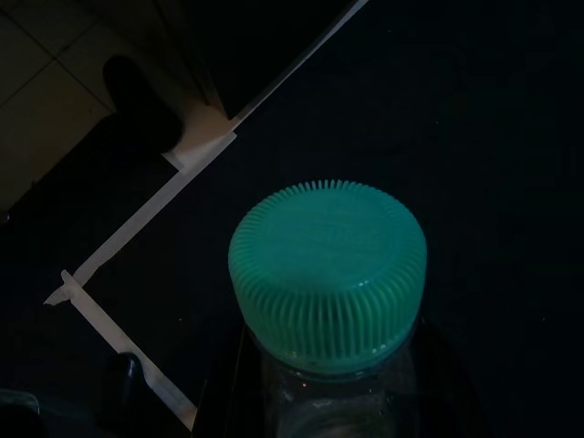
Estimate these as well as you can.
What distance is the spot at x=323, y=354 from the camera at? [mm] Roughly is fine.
64
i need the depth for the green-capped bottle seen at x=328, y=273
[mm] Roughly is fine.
63
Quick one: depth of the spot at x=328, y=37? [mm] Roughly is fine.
669
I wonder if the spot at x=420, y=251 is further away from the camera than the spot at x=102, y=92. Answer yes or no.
no
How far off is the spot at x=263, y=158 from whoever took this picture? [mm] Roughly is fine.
635
